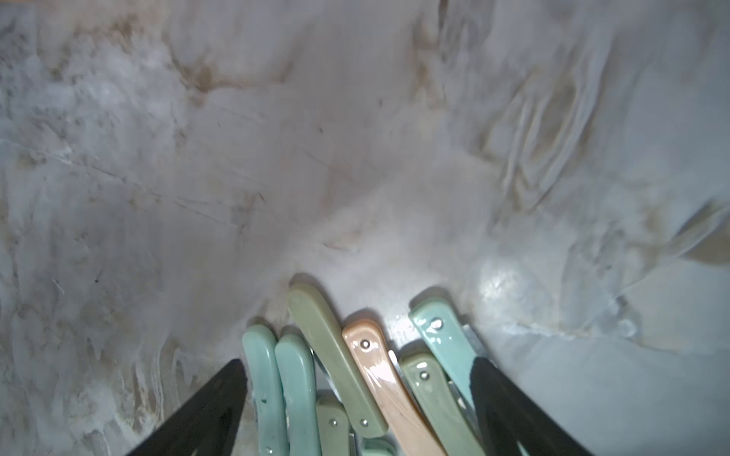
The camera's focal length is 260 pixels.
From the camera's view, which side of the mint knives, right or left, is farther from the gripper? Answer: left
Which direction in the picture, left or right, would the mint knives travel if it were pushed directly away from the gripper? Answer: left
